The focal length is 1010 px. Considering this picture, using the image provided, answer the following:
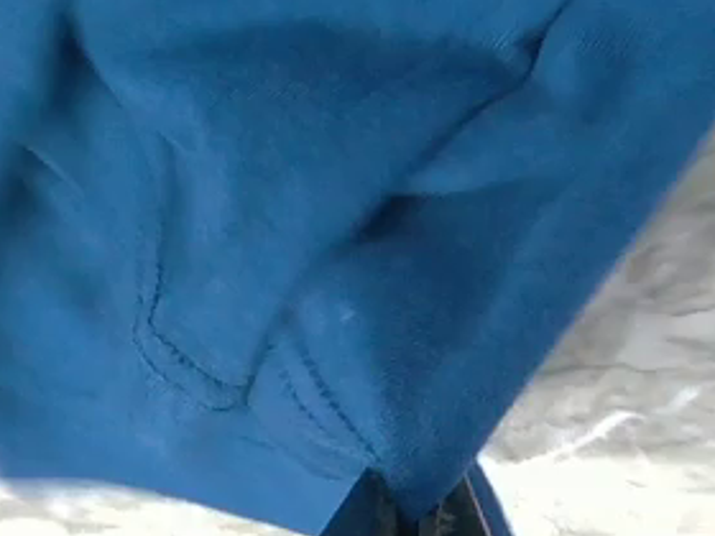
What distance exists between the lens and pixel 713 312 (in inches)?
7.07

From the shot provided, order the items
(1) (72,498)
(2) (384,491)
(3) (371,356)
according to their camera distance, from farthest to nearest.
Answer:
1. (1) (72,498)
2. (3) (371,356)
3. (2) (384,491)

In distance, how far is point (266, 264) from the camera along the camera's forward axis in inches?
7.39

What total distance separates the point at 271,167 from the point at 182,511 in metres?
0.12

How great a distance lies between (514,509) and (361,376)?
7.4 cm

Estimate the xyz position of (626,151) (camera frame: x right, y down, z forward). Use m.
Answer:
(0.044, -0.019, 0.164)

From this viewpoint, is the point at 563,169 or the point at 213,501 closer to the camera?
the point at 563,169

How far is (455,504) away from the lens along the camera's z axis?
0.400 feet

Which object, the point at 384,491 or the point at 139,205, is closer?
the point at 384,491

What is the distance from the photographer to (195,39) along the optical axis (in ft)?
0.61

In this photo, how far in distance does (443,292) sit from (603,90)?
4.2cm

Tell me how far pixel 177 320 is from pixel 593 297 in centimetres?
8.5

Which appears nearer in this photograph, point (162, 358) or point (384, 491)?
point (384, 491)

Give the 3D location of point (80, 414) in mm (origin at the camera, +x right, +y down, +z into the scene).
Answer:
(-67, 36, 249)

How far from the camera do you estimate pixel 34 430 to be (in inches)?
10.20

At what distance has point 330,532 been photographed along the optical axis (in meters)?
0.11

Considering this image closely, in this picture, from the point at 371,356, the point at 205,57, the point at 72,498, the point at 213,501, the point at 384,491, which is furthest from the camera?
the point at 72,498

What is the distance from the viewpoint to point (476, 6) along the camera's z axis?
16.7 centimetres

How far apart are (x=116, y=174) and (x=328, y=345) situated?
0.06 meters

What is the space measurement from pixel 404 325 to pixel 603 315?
0.04m

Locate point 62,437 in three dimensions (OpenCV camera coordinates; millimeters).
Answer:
(-74, 43, 257)

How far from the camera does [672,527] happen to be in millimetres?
205

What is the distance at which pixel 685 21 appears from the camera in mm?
154
